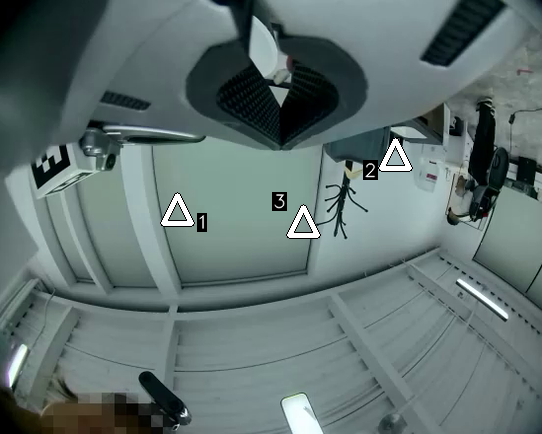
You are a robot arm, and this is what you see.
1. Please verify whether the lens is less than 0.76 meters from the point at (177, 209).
No
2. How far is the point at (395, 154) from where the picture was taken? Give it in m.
1.49 meters
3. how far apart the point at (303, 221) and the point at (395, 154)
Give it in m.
1.54 meters
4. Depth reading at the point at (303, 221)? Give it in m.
1.69 meters
